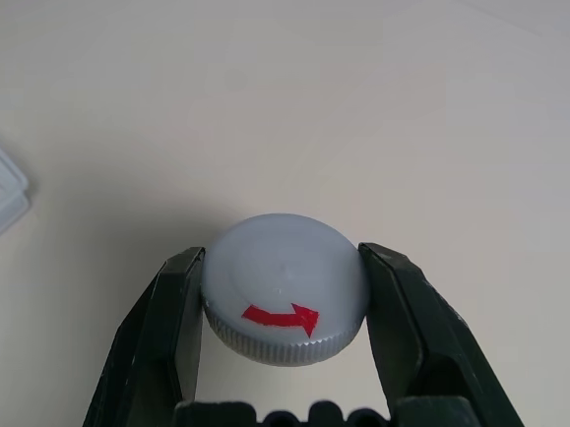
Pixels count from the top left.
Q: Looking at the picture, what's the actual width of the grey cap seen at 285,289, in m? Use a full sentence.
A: The breadth of the grey cap seen at 285,289 is about 0.050 meters.
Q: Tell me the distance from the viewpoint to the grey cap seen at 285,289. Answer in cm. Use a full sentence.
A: Looking through the camera, the grey cap seen at 285,289 is about 10.8 centimeters away.
